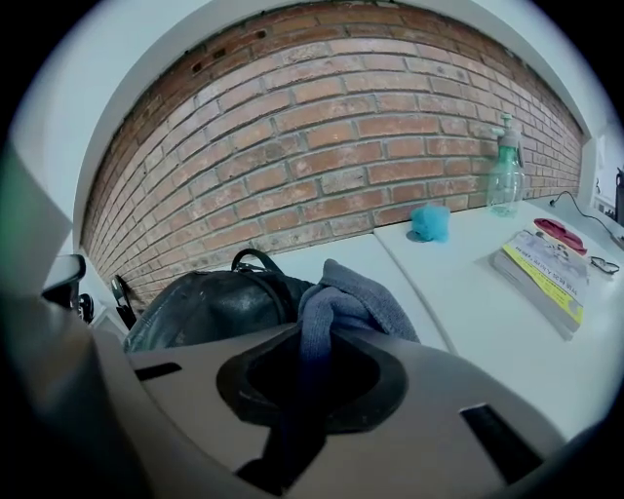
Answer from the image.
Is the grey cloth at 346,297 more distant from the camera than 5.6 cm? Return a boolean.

True

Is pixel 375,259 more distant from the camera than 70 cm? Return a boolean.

False

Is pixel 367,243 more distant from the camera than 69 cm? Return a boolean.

False

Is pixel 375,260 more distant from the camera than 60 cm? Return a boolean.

False

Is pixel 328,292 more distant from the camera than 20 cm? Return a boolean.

False

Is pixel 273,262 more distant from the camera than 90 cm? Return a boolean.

False

